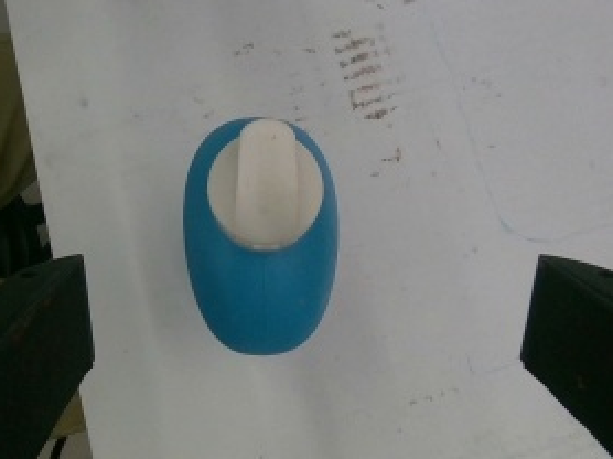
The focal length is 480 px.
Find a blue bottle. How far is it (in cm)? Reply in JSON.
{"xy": [261, 199], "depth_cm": 12.9}
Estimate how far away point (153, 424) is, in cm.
30.8
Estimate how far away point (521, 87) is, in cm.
35.3
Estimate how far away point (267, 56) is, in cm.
34.8
